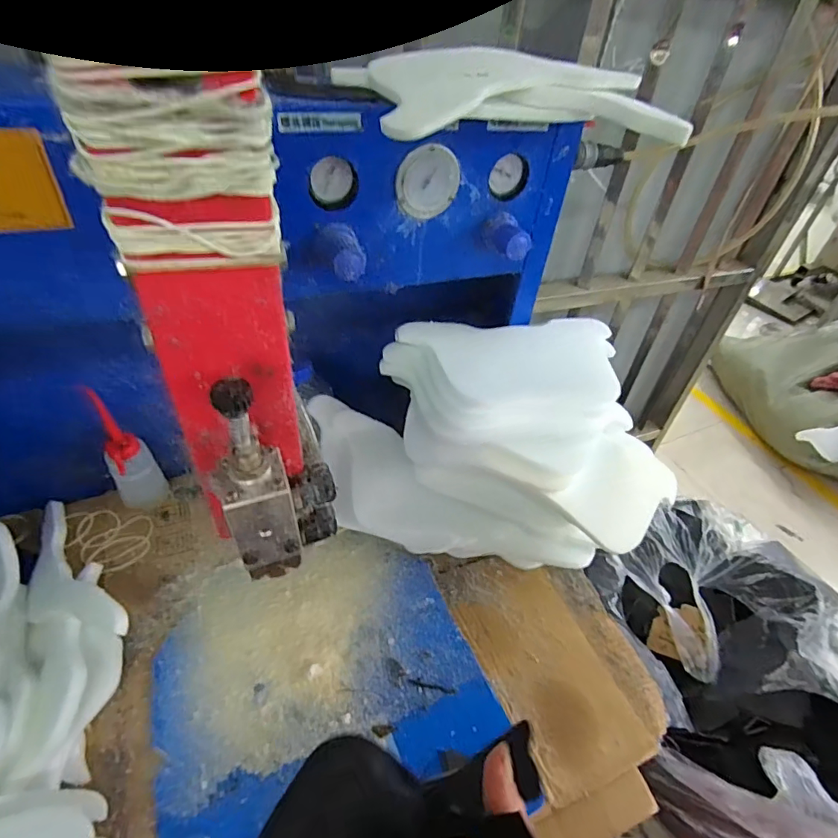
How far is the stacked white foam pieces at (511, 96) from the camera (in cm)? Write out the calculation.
Endpoints: (330, 78), (639, 83)
Real size ~ 22.4 cm
Apparent size = sqrt((639 - 330)**2 + (83 - 78)**2) = 309 px
Focal length ~ 490 px
Distance from the camera = focal length * real size / apparent size = 490 * 22.4 / 309 = 35.5 cm
